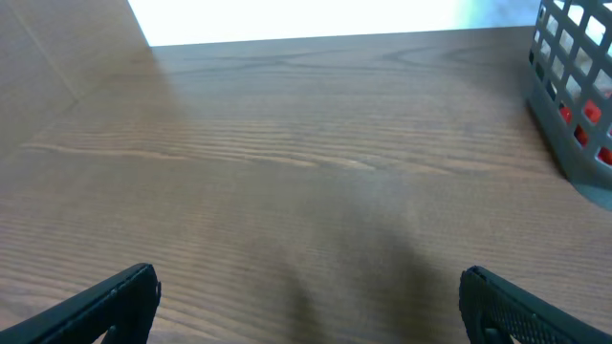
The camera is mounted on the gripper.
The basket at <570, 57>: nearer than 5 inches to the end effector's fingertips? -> no
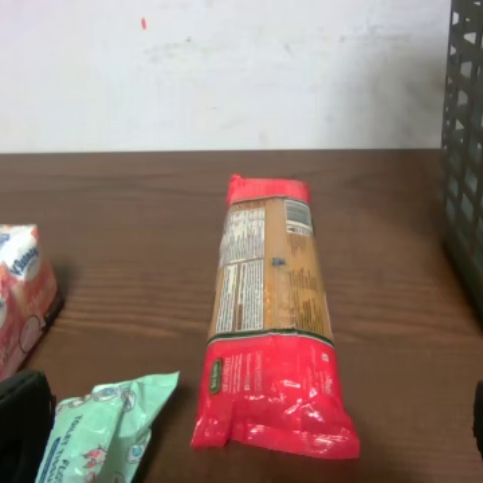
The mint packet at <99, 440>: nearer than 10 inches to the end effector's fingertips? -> yes
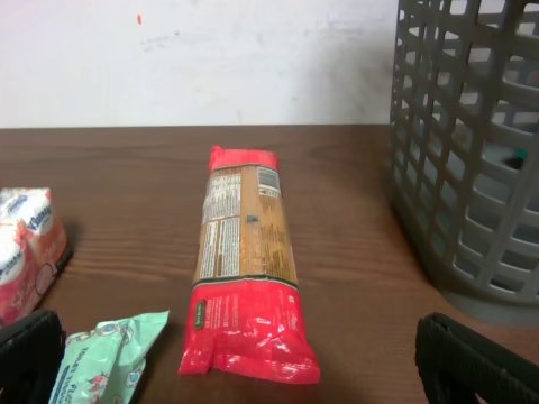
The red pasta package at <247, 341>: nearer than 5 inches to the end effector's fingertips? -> no
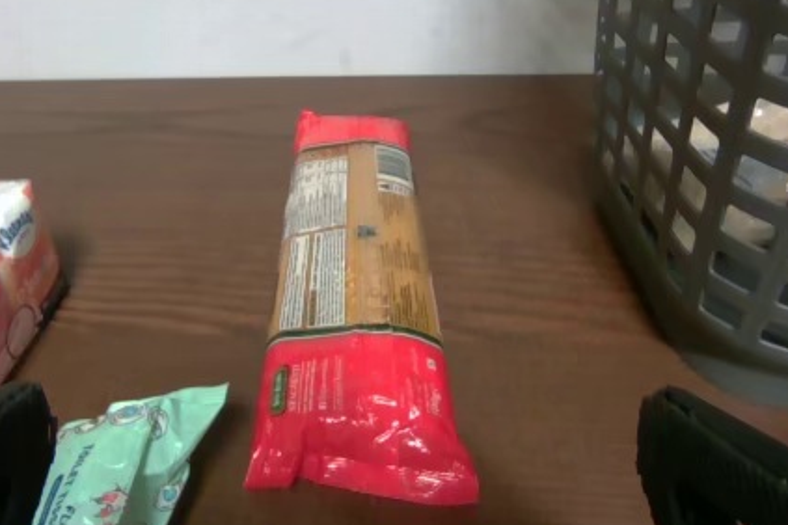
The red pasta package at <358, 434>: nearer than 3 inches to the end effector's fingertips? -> no
